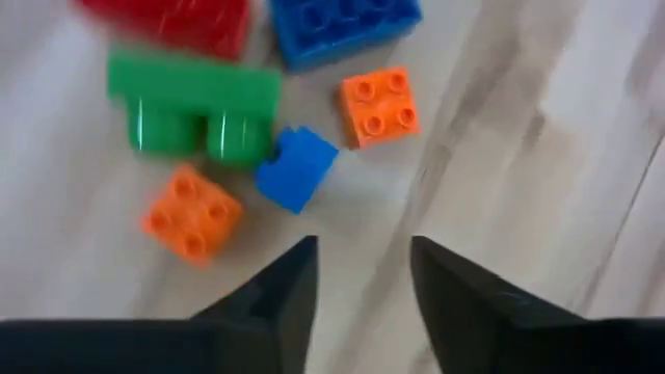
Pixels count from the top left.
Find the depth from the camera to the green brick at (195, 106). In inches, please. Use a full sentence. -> Along the camera's viewing axis, the green brick at (195, 106) is 5.1 inches out.
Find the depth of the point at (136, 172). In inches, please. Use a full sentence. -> Along the camera's viewing axis, the point at (136, 172) is 6.0 inches out.
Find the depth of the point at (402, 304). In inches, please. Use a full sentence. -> Along the camera's viewing axis, the point at (402, 304) is 7.1 inches out.
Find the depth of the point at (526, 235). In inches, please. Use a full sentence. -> Along the camera's viewing axis, the point at (526, 235) is 7.6 inches out.
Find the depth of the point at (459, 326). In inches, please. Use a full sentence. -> Along the camera's viewing axis, the point at (459, 326) is 2.6 inches out.
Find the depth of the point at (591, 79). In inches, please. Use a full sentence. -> Along the camera's viewing axis, the point at (591, 79) is 7.9 inches out.
